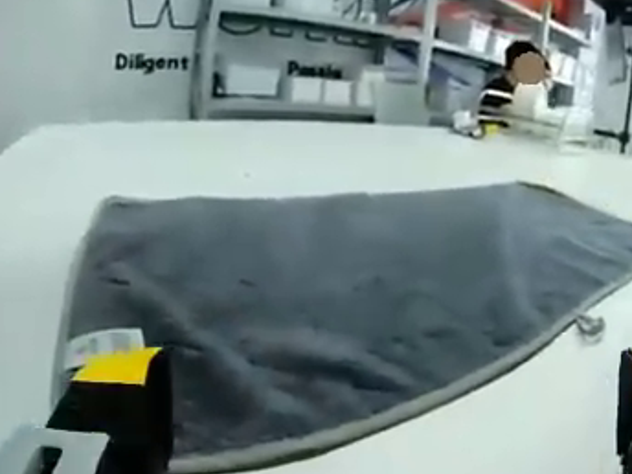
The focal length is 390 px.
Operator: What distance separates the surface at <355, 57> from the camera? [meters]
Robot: 2.97
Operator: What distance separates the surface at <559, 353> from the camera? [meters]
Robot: 0.22
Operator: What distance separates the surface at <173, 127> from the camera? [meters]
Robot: 0.94
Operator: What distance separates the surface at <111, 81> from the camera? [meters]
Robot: 2.23
